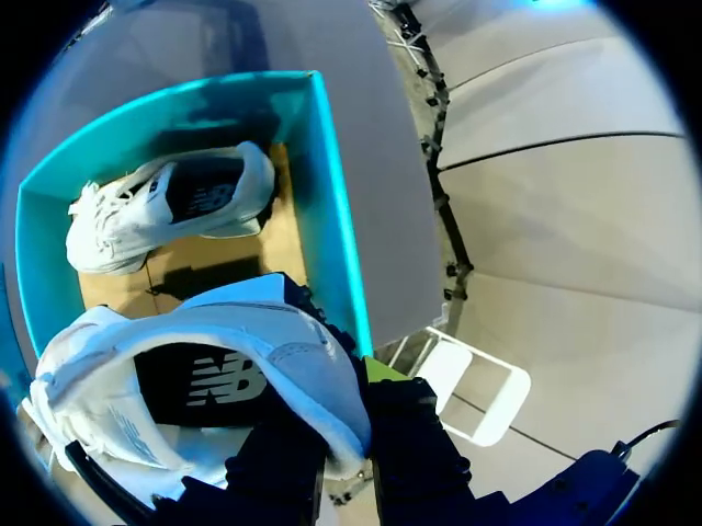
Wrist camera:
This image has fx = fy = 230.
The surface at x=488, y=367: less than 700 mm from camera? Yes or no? No
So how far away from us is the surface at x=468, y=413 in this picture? 1109 mm
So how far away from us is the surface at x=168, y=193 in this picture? 133 mm
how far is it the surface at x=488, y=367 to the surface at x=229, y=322 1448 mm
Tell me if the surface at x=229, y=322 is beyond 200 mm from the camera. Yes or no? No
